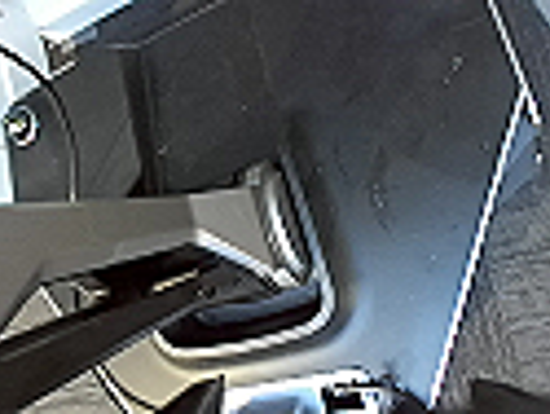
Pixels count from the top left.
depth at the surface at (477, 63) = 36.6 centimetres.
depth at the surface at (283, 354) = 40.8 centimetres.
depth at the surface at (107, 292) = 29.9 centimetres.
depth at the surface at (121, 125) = 50.9 centimetres.
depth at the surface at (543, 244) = 59.7 centimetres.
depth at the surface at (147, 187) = 49.0 centimetres.
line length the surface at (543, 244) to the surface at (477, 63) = 38.2 centimetres.
